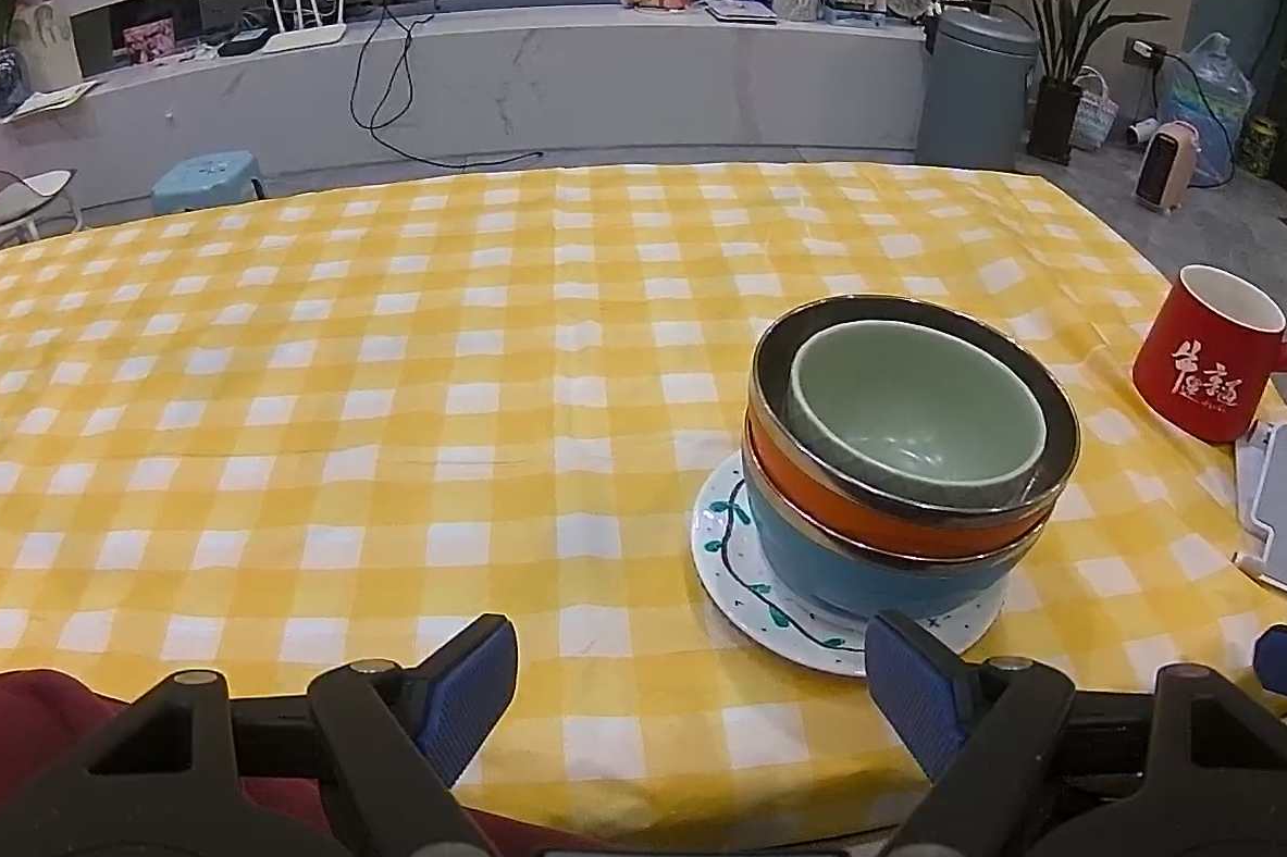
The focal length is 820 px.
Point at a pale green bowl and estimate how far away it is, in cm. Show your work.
Position in the image: (906, 408)
Edges: (794, 362), (1035, 461)
Size in the image = √((1035 - 794)² + (461 - 362)²) = 261 px
Physical size ≈ 10.0 cm
Depth = focal length × physical size / size in the image = 820 × 10.0 / 261 = 31.4 cm
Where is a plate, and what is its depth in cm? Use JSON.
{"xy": [786, 623], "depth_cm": 33.9}
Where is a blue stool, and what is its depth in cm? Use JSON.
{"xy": [230, 177], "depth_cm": 138.8}
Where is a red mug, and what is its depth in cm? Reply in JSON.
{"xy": [1215, 344], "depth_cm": 42.8}
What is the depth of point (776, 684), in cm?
33.3
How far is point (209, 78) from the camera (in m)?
1.54
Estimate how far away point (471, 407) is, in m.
0.46
